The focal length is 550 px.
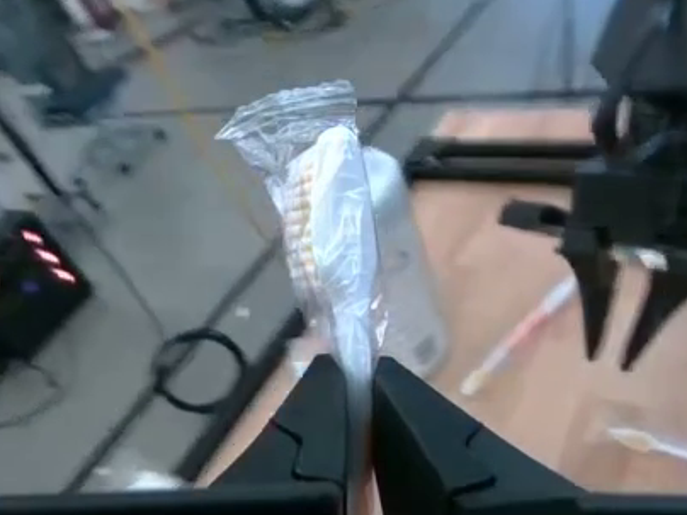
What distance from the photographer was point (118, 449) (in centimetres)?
174.6

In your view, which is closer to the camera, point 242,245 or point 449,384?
point 449,384

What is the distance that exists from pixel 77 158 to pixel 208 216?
1.518 m

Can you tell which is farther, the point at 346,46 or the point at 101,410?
the point at 346,46

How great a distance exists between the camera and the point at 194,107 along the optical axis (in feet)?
12.838

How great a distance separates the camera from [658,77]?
11.02 inches

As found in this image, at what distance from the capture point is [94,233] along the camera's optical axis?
297.2 centimetres

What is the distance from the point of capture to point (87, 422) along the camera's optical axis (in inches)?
74.52

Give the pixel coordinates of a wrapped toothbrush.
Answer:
[329,225]

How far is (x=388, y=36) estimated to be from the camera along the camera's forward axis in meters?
3.690

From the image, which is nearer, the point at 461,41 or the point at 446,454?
the point at 446,454

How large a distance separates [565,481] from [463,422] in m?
0.017

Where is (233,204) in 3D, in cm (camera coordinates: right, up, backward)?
(-54.9, 26.0, -271.7)

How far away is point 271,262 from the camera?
2.266 m

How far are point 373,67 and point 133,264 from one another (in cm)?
185.4

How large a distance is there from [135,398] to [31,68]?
2.330 m

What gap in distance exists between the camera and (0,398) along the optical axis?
2.157 meters

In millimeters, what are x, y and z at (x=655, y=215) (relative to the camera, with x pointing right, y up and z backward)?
(165, 22, -305)
